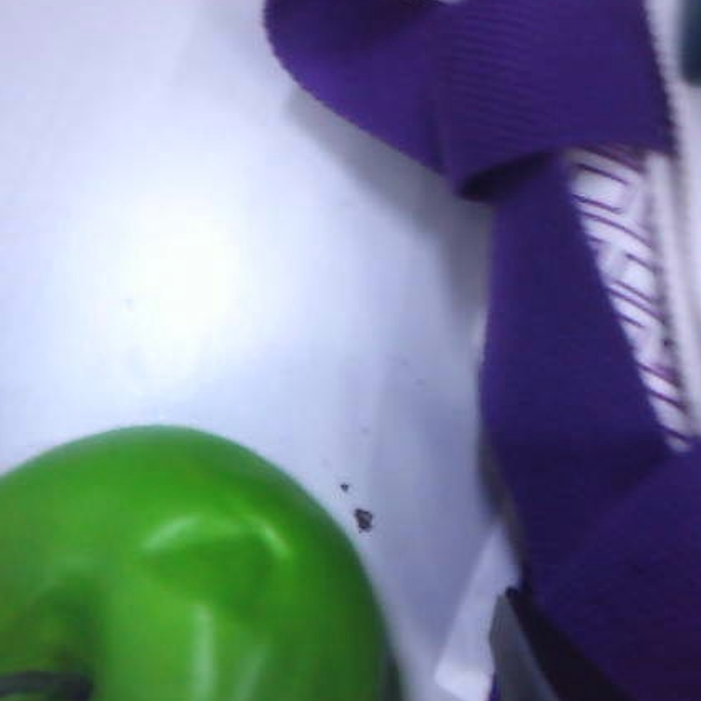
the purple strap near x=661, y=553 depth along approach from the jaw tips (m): 0.017
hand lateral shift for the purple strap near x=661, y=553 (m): 0.067 right
